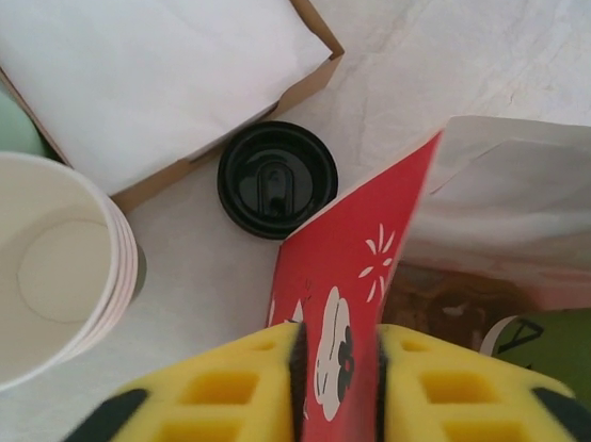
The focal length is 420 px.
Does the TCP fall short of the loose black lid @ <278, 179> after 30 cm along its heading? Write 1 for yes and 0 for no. 0
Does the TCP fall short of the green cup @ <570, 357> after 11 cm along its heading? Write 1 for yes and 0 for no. 0
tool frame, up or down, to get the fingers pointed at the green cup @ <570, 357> down
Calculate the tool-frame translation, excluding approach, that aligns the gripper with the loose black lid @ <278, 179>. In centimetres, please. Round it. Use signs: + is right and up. -4, -6
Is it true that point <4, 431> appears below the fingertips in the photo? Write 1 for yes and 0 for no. 1
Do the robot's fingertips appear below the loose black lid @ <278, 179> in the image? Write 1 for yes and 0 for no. 1
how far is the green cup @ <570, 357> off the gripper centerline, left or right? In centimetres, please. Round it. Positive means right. 10
